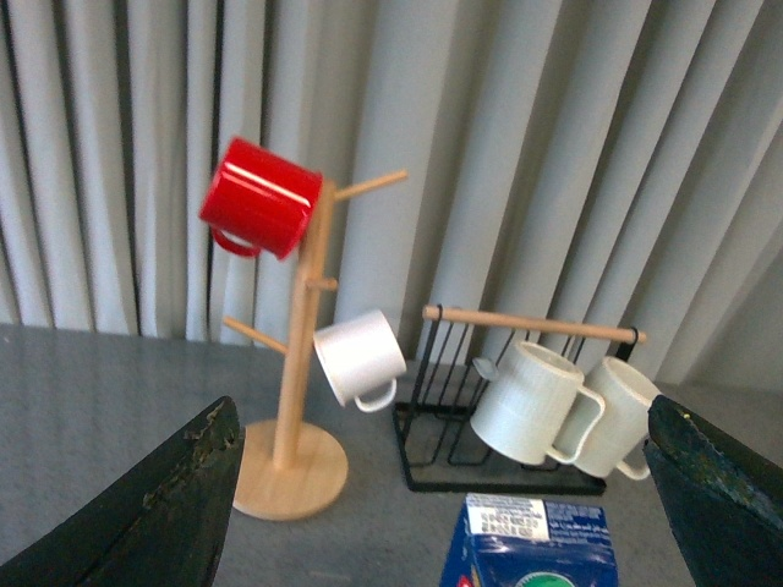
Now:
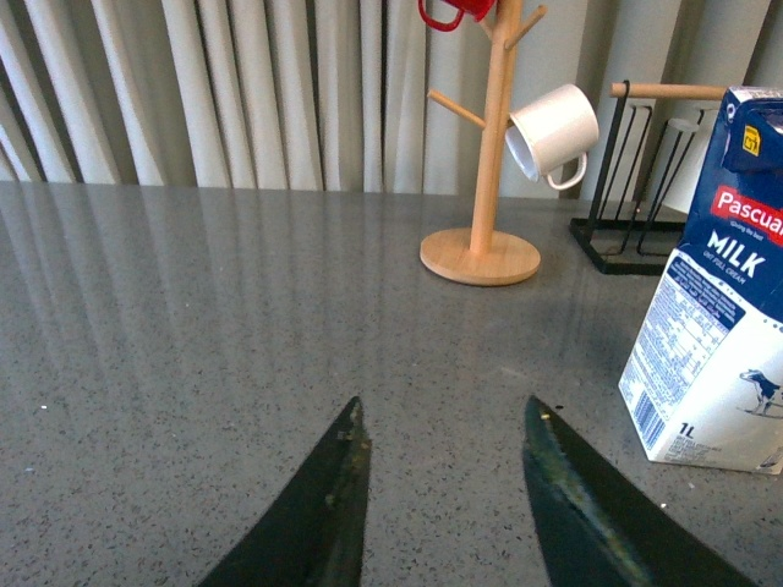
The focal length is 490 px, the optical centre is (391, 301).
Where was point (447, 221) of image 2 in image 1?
[266, 395]
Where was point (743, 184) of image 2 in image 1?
out of view
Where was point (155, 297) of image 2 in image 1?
out of view
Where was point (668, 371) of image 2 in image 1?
out of view
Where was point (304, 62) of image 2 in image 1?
[117, 207]
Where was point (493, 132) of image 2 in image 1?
[296, 359]
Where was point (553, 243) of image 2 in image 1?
[370, 438]
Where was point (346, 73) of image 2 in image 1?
[168, 224]
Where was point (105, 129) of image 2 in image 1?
out of view
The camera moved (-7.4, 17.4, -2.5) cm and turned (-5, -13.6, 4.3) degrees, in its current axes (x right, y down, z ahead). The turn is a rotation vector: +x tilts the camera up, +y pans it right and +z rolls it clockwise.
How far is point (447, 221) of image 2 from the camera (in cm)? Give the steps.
Match in image 1: (266, 395)
Lens distortion: small
With the camera's turn undone = (266, 395) rotated by (5, 13.6, -4.3) degrees = (391, 353)
Parallax in y = 353 - 221 = 132 px
Pixels from centre = 353 - 301 = 52 px
Depth = (focal length × move down - pixels from centre × move ahead) / parallax = (490 × 17.4 - 52 × (-2.5)) / 132 = (8526 - (-130)) / 132 = 8656 / 132 = 65.6 cm
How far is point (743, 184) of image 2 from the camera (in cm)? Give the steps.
Match in image 1: out of view, so can't triangulate
Depth by eye ≈ 24.4 cm
